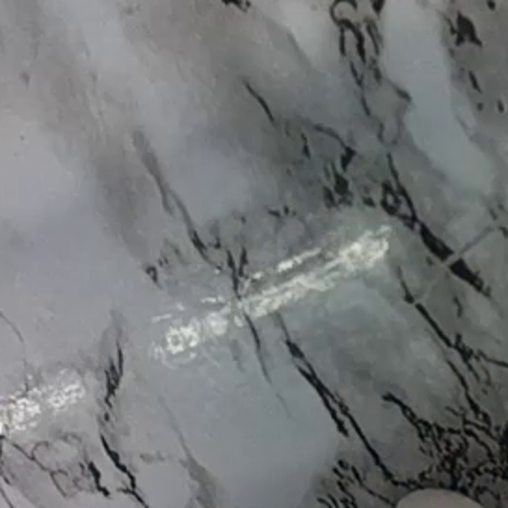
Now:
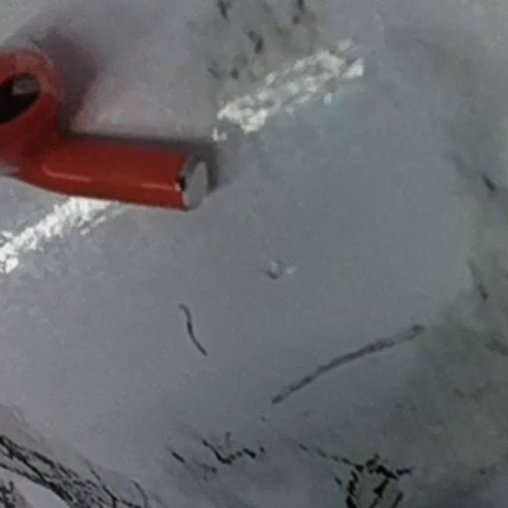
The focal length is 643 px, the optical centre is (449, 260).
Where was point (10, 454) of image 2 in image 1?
out of view
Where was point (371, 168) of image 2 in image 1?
out of view
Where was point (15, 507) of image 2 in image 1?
out of view
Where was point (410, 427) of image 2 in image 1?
out of view
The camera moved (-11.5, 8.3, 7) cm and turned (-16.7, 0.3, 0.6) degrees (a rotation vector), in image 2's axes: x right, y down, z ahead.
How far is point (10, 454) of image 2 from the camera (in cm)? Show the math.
In image 1: out of view, so can't triangulate
Estimated depth ≈ 8.5 cm
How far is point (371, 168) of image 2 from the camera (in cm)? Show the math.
In image 1: out of view, so can't triangulate
Estimated depth ≈ 6.5 cm
